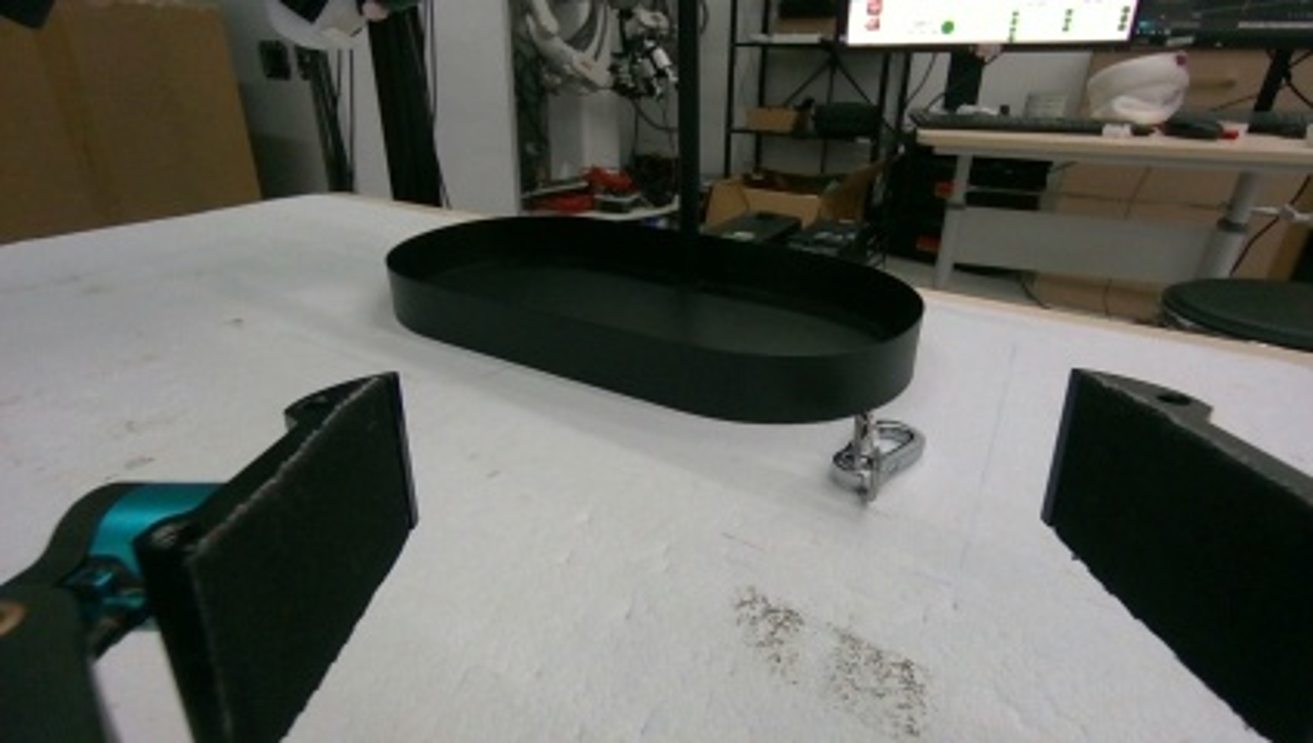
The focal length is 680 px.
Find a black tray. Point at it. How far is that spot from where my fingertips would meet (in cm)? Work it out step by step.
Where the fingertips would meet: pixel (709, 409), depth: about 11.2 cm
Black tray: pixel (741, 332), depth: about 34.6 cm
Ahead = object depth - fingertip depth = 34.6 - 11.2 = 23.4 cm
Right of the fingertips: about 3.5 cm
Down from the fingertips: about -2.6 cm
Total distance = sqrt(ahead^2 + right^2 + down^2) = sqrt(23.4^2 + 3.5^2 + (-2.6)^2) = 23.8 cm
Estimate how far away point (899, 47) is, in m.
1.580
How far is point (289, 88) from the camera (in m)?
1.941
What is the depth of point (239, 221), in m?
0.584
